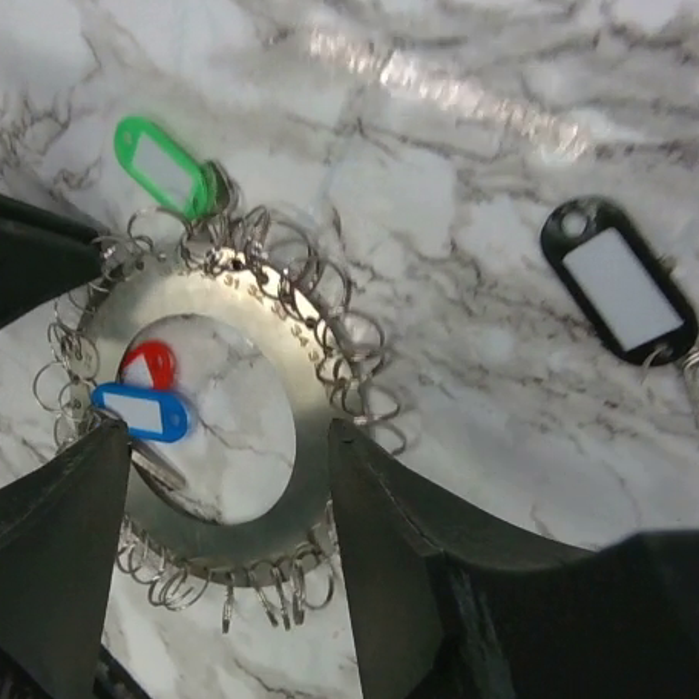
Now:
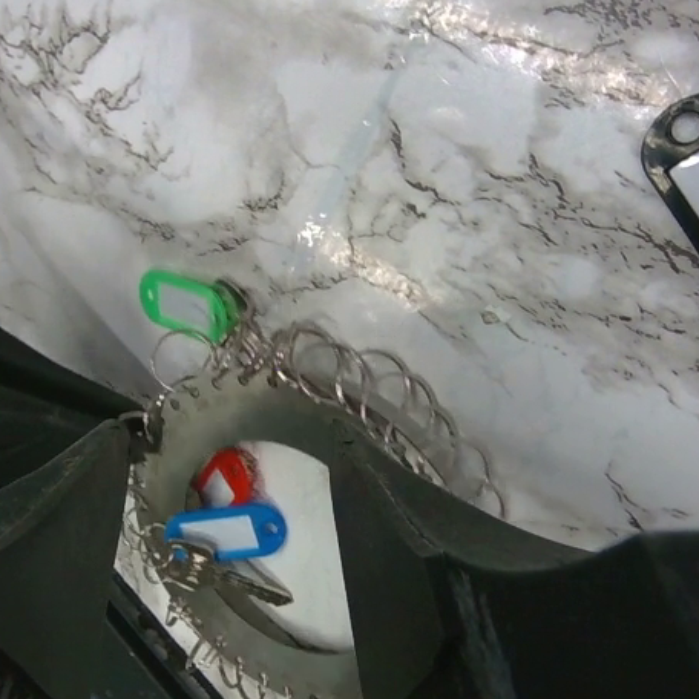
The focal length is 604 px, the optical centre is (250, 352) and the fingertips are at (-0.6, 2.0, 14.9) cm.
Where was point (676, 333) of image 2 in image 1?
[578, 391]
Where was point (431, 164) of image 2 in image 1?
[369, 244]
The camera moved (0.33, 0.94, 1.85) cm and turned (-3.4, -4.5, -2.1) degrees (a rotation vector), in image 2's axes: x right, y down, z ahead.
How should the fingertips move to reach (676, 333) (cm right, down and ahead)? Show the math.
In image 1: (578, 391)
Lens distortion: small
With the camera's turn undone = (578, 391) rotated by (3.4, 4.5, 2.1) degrees = (640, 370)
Shift in y = 370 - 333 = 37 px
Pixels from centre = 370 - 352 = 18 px
Depth = (focal length × move down - pixels from centre × move ahead) / shift = (604 × 0.94 - 18 × 1.85) / 37 = (567.76 - 33.3) / 37 = 534.46 / 37 = 14.4 cm
Right of the camera ≈ 10.3 cm
Down from the camera ≈ -0.5 cm
Offset = (right, down, depth) - fingertips = (10.3, -0.5, 14.4) - (-0.6, 2.0, 14.9) = (10.9, -2.5, -0.5) cm
Between the fingers? no
